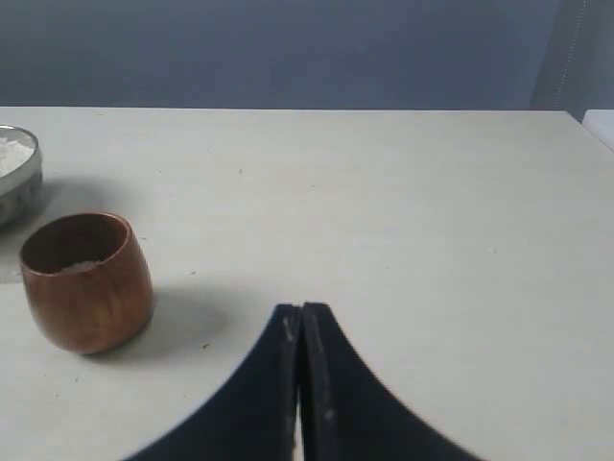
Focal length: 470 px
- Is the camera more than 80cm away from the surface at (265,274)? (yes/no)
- no
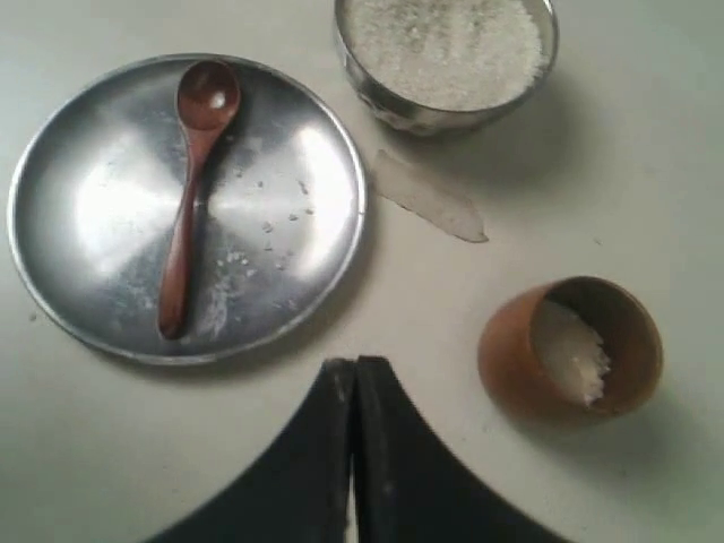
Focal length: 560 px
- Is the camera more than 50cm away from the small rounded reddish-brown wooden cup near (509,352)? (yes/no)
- no
